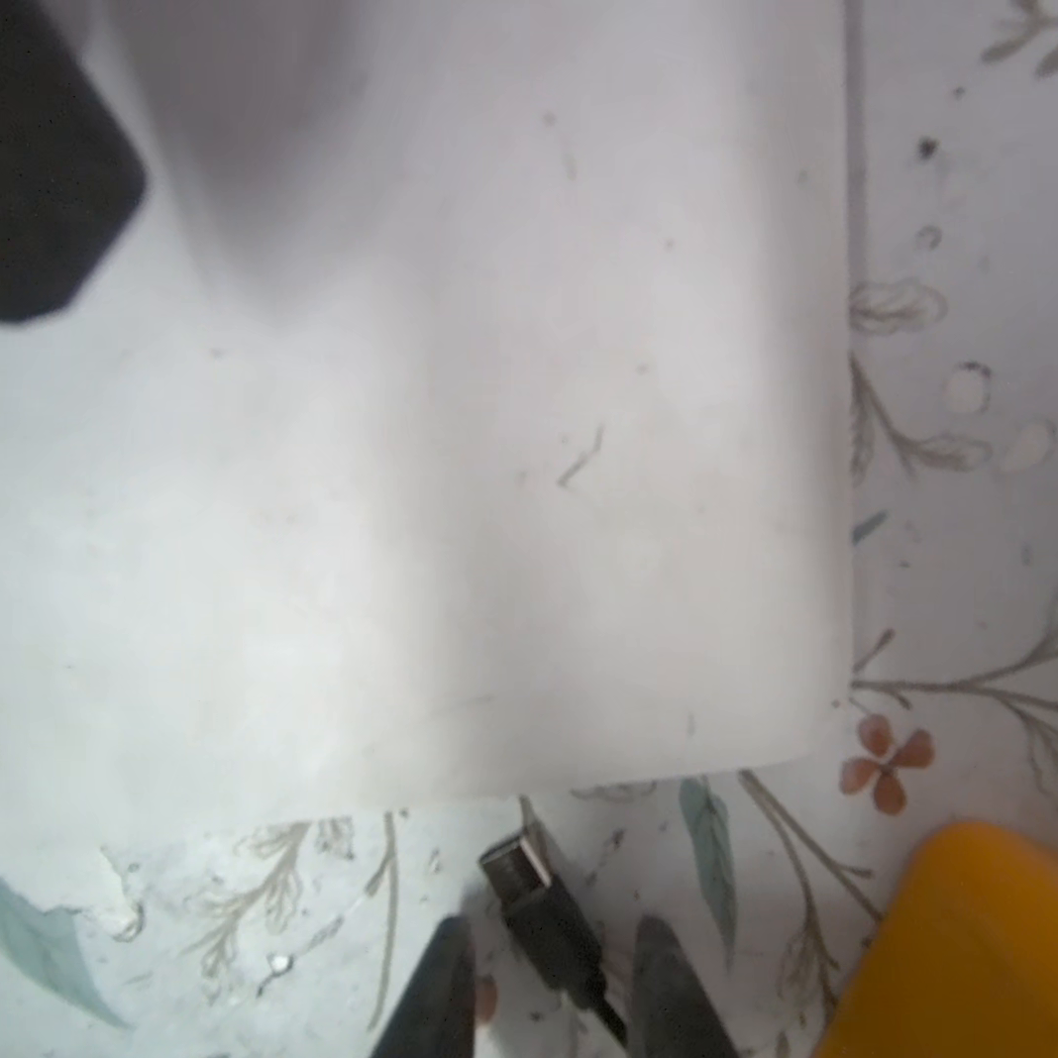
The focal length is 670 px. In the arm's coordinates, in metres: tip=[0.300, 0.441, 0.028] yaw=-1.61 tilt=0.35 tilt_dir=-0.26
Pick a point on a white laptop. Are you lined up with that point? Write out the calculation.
White laptop: at (332, 464)
Where the gripper would land: (556, 958)
Gap right in the picture ≈ -0.027 m
Gap up in the picture ≈ 0.065 m
Picture right, in the arm's axes = (cos(yaw), sin(yaw)) = (cos(-1.61), sin(-1.61)) = (-0.039, -0.999)
Picture up, in the arm's axes = (-sin(yaw), cos(yaw)) = (0.999, -0.039)
Move = gap right · picture right + gap up · picture up = -0.027 · (-0.039, -0.999) + 0.065 · (0.999, -0.039) = (0.066, 0.024) m
Goal = tip + move = (0.300, 0.441) + (0.066, 0.024) = (0.366, 0.465) m
Length of the move = √(0.066² + 0.024²) = 0.070 m
Lined up (within 0.02 m)? 0.070 ≥ 0.02, so no
